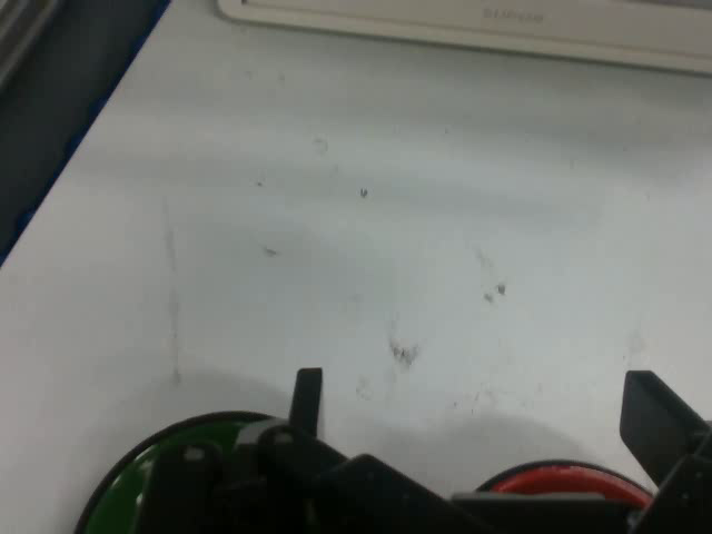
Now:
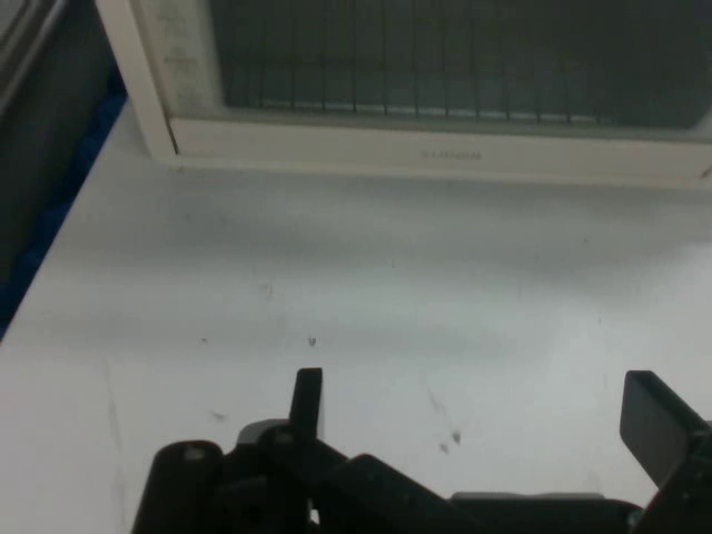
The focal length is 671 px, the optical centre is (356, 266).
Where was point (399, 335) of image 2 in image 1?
[450, 195]
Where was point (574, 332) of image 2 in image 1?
[624, 204]
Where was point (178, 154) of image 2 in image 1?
[245, 3]
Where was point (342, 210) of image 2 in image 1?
[398, 78]
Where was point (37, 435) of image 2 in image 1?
[96, 254]
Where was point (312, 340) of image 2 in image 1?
[363, 192]
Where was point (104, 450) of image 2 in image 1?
[159, 272]
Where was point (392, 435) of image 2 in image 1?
[438, 283]
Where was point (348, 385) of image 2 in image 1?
[397, 235]
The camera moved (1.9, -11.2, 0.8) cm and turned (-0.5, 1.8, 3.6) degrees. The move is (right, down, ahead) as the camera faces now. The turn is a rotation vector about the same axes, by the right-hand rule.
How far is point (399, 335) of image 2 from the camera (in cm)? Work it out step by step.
Match in image 1: (450, 195)
Lens distortion: small
Corrected for the turn = (450, 195) rotated by (0.5, -1.8, -3.6) degrees = (424, 184)
Parallax in y = 184 - 335 = -151 px
Pixels from centre = 184 - 266 = -82 px
Depth = (focal length · move down - pixels from centre · move ahead) / parallax = (671 · (-11.2) - (-82) · 0.8) / (-151) = (-7515.2 - (-65.6)) / (-151) = -7449.6 / (-151) = 49.3 cm
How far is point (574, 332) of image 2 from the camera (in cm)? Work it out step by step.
Match in image 1: (624, 204)
Lens distortion: small
Corrected for the turn = (624, 204) rotated by (0.5, -1.8, -3.6) degrees = (596, 183)
Parallax in y = 183 - 332 = -149 px
Pixels from centre = 183 - 266 = -83 px
Depth = (focal length · move down - pixels from centre · move ahead) / parallax = (671 · (-11.2) - (-83) · 0.8) / (-149) = (-7515.2 - (-66.4)) / (-149) = -7448.8 / (-149) = 50.0 cm
